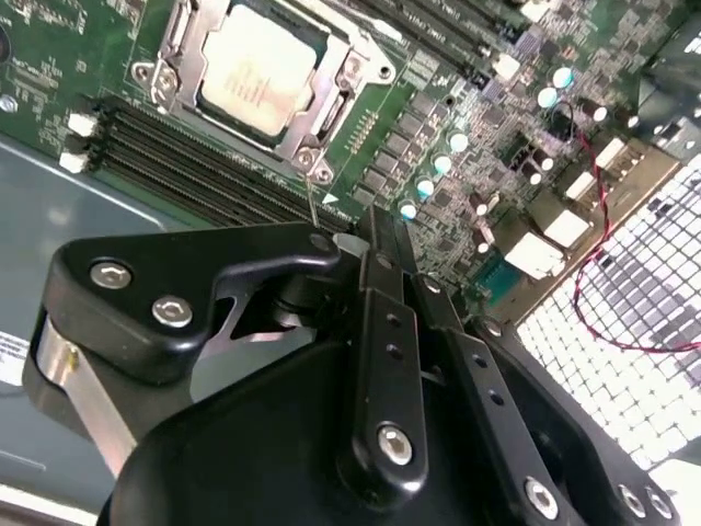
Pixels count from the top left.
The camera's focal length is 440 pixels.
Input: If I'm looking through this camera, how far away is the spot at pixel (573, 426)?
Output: approximately 0.091 m
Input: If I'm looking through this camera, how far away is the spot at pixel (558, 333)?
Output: approximately 0.189 m
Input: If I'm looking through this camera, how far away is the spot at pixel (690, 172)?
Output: approximately 0.166 m
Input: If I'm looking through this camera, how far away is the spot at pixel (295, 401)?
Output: approximately 0.070 m
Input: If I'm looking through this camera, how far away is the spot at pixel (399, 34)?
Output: approximately 0.182 m
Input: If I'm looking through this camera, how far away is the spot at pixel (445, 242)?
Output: approximately 0.233 m
